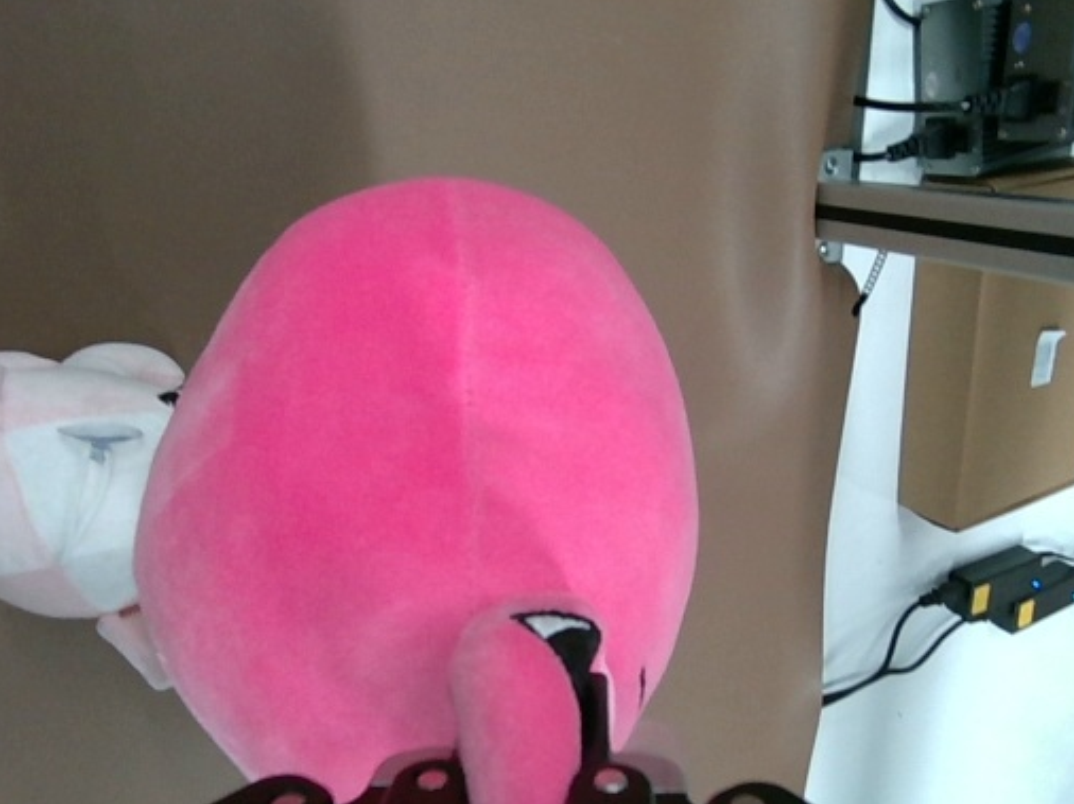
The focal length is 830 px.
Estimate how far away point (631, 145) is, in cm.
52.1
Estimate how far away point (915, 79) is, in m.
0.624
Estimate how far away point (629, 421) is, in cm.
17.8
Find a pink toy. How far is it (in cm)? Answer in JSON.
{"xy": [423, 472], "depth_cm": 15.8}
